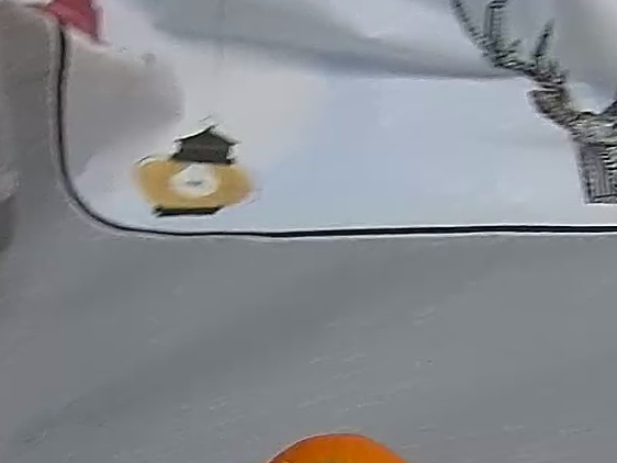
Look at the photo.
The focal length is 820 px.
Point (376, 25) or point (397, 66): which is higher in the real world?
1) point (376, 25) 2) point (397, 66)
1) point (376, 25)
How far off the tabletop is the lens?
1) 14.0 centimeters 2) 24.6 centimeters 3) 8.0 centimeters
2) 24.6 centimeters
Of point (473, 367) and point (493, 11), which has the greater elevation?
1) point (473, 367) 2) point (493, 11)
2) point (493, 11)
